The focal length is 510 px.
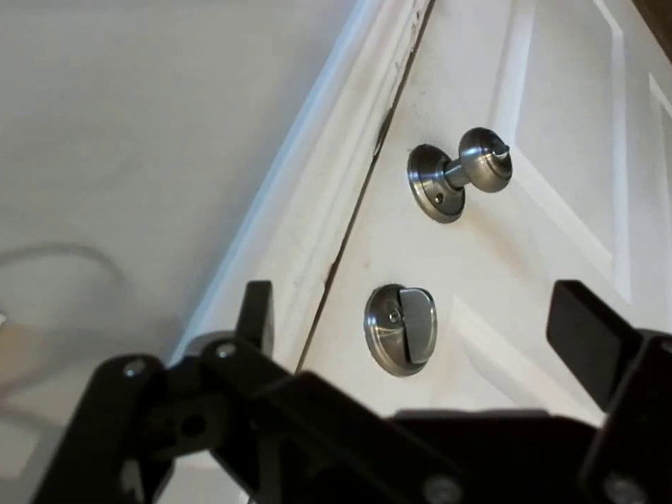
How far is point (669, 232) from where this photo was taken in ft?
3.03

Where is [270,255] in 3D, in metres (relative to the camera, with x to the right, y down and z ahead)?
(-0.037, 0.002, 0.286)

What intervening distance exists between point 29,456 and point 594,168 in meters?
0.77

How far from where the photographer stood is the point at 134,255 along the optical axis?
0.799ft

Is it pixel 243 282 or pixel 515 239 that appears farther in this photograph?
pixel 515 239

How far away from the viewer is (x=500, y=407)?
426 millimetres

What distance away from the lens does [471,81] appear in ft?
1.84

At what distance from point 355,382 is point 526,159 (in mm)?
393

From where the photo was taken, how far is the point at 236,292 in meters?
0.26

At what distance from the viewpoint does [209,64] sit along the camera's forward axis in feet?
1.01

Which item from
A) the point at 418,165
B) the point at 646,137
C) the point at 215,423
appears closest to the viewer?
the point at 215,423

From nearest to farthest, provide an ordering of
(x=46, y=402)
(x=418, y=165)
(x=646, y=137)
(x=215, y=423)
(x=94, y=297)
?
(x=215, y=423)
(x=46, y=402)
(x=94, y=297)
(x=418, y=165)
(x=646, y=137)

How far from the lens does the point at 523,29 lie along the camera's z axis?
71.9cm

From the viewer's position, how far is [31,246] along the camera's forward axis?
0.21 meters

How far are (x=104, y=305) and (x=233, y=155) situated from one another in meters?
0.12

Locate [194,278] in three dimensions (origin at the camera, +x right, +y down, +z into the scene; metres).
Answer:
(-0.073, 0.014, 0.262)

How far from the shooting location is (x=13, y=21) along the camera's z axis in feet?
0.77

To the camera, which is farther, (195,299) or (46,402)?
(195,299)

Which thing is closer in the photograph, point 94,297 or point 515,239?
point 94,297

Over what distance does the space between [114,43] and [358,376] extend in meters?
0.24

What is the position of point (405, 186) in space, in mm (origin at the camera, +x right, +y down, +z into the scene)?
(57, -54, 423)

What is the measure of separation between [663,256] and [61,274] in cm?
91.0

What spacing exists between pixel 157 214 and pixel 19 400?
0.10m
